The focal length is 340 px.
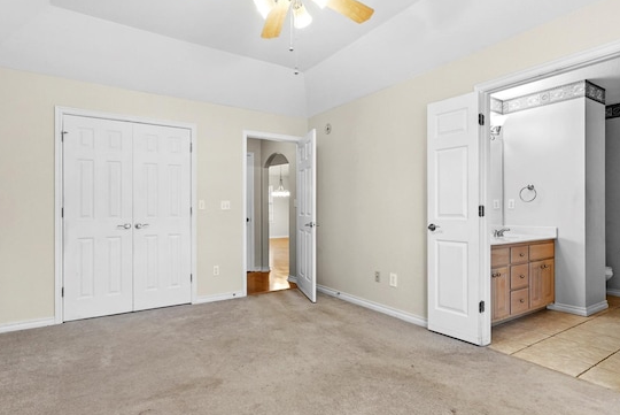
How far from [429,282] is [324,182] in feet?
6.75

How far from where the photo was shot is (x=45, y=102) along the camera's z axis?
332 centimetres

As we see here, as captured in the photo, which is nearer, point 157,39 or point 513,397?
point 513,397

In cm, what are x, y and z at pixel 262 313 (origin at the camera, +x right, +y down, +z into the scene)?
(-52, 116, 371)

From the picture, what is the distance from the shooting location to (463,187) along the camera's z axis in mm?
2923

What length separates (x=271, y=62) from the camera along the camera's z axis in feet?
13.5

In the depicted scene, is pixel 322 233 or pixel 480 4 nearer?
pixel 480 4

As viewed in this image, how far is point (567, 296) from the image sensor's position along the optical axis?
386cm

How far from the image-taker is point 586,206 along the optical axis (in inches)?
154

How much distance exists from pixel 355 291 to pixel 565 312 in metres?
2.32

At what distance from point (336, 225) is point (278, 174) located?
28.6ft

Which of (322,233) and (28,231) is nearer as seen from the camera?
(28,231)

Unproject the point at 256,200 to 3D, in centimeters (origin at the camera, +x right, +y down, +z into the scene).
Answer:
(-97, -12, 622)

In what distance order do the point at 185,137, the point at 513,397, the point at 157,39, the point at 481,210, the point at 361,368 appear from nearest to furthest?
1. the point at 513,397
2. the point at 361,368
3. the point at 481,210
4. the point at 157,39
5. the point at 185,137

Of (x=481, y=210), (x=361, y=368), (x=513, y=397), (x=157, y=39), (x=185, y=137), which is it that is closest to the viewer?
(x=513, y=397)

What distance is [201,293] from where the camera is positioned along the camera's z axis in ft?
13.6

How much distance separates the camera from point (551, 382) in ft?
7.29

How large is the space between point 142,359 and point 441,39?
3.55 metres

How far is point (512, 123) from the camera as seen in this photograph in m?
4.47

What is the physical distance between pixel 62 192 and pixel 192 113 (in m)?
1.62

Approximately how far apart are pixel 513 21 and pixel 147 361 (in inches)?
145

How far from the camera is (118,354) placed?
2.63m

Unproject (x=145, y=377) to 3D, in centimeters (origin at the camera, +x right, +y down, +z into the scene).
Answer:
(-111, 114, 226)
